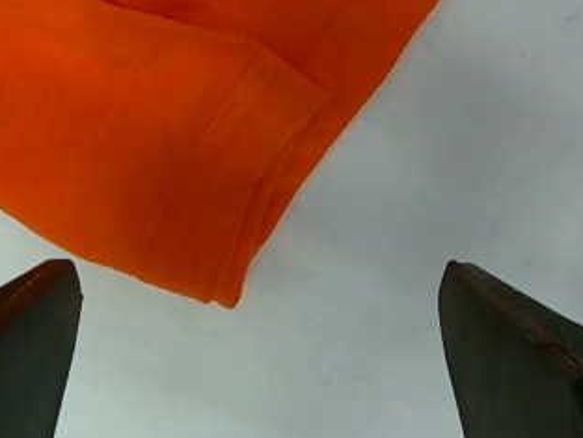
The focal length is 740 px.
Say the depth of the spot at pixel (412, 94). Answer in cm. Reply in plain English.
Depth: 19.9 centimeters.
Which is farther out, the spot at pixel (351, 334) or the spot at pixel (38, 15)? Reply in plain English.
the spot at pixel (351, 334)
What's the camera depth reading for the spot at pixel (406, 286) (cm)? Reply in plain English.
The depth is 22.6 centimeters.
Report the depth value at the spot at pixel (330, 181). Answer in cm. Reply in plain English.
Somewhere near 20.6 centimeters.
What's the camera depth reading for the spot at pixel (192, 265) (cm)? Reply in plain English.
20.2 centimeters or so.
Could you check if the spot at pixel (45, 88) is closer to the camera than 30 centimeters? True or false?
true
